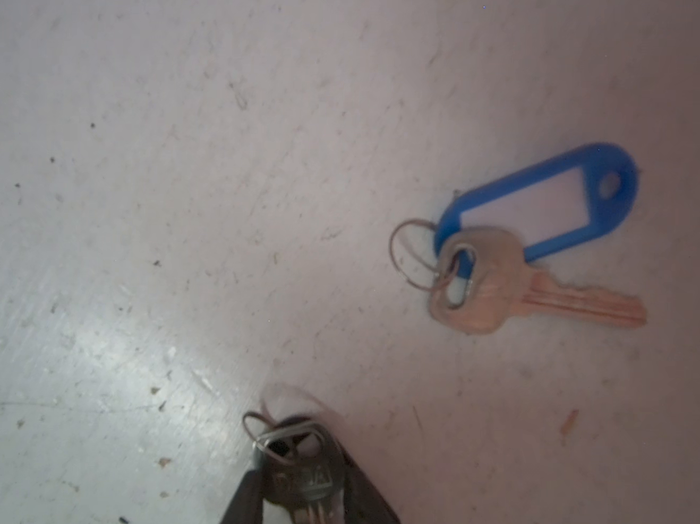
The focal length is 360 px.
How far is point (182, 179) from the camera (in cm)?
10.0
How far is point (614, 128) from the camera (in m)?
0.089
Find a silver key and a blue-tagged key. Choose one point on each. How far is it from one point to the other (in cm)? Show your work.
Silver key: pixel (302, 486), depth ≈ 10.0 cm
Blue-tagged key: pixel (564, 201), depth ≈ 9.0 cm
Gap in the image plane ≈ 9.8 cm
Depth gap = 10.0 − 9.0 = 1.0 cm
Straight-line distance = √(gap in the image plane² + depth gap²) = √(9.8² + 1.0²) = 9.9 cm
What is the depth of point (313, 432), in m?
0.100
